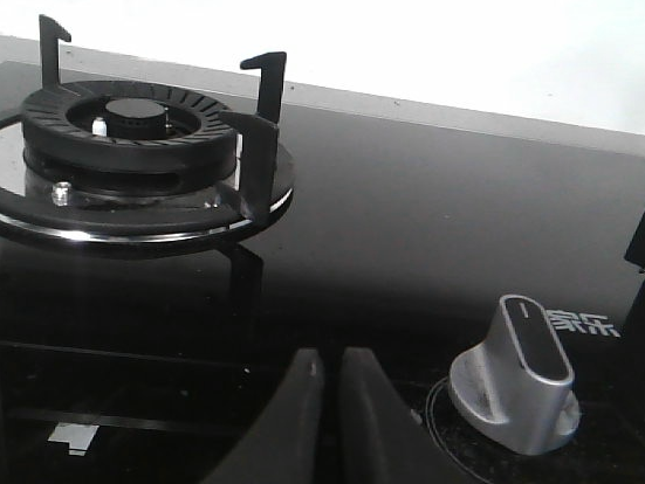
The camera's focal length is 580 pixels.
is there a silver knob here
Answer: yes
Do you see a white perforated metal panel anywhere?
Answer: no
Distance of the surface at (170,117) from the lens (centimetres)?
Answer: 34.8 cm
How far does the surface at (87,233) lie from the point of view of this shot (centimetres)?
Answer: 25.5 cm
